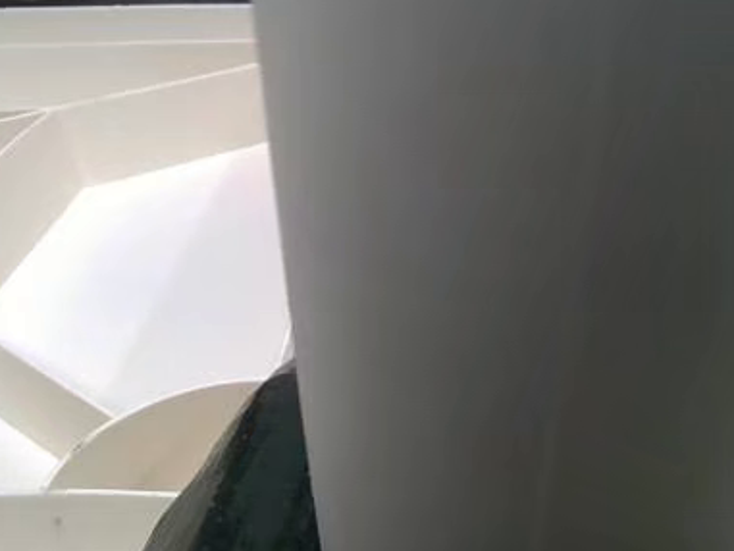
farther object (pixel column 101, row 191 | pixel column 561, row 72):
pixel column 101, row 191
pixel column 31, row 182 depth from viewpoint (millimetres):
256
direct distance pixel column 31, row 182–pixel column 214, row 182 (millimetres):
56
